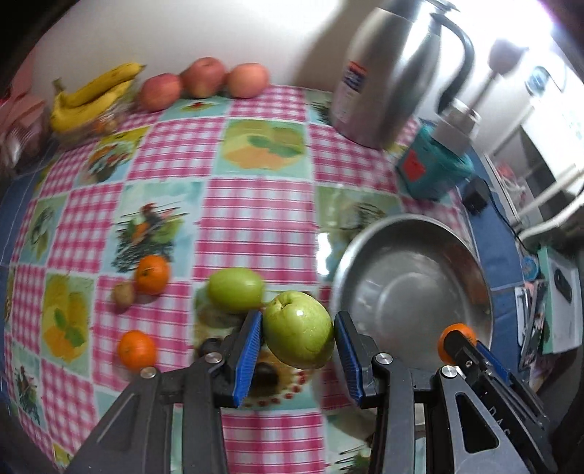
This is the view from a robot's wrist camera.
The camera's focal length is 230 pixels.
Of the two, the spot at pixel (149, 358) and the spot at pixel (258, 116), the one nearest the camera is the spot at pixel (149, 358).
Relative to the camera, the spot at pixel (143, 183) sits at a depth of 22.3cm.
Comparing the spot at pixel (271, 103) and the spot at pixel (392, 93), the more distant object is the spot at pixel (271, 103).
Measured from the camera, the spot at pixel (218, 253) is 21.1cm away.
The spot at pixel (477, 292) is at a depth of 22.1cm.
